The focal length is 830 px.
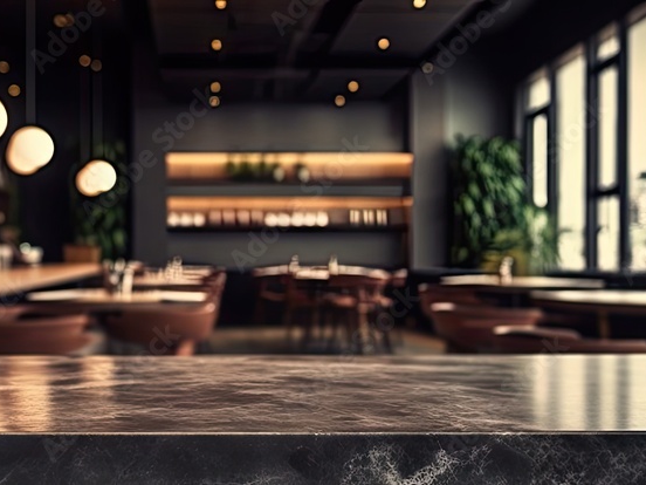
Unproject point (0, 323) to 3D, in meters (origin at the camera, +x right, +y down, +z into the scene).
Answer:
(-1.19, 0.30, 2.94)

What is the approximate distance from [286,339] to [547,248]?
3040 millimetres

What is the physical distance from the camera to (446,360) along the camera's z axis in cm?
129

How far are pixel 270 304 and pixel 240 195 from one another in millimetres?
1430

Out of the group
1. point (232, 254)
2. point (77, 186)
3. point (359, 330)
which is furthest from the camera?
point (232, 254)

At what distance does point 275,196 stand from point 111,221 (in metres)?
2.09

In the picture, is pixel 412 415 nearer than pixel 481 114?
Yes

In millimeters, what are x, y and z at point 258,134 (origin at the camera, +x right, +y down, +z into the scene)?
(-833, -1385, 10581)

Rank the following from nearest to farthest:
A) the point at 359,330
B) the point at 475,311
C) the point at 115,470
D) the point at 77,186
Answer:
the point at 115,470
the point at 475,311
the point at 77,186
the point at 359,330

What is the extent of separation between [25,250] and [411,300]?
4827 millimetres

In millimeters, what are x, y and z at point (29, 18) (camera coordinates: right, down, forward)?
(-3183, -2447, 8716)

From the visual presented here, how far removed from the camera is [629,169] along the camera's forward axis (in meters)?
8.35

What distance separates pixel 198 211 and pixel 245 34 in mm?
3417

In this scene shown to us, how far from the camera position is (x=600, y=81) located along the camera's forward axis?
906 cm

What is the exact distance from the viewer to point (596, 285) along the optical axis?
7140 millimetres

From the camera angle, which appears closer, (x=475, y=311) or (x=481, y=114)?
(x=475, y=311)

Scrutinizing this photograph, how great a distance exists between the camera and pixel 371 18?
739 centimetres

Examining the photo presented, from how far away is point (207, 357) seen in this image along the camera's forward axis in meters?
1.33

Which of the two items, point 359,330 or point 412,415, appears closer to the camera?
point 412,415

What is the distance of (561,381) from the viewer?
1077mm

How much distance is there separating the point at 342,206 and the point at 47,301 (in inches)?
268

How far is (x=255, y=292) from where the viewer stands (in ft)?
34.1

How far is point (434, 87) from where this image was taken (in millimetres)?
10840
